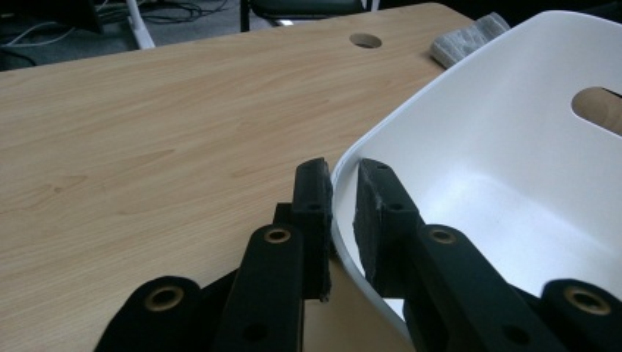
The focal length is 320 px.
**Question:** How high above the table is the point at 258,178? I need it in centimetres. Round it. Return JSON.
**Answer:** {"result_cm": 0}

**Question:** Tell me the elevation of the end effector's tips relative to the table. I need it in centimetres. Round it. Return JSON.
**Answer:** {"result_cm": 13}

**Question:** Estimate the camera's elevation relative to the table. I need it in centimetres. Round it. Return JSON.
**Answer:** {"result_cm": 22}

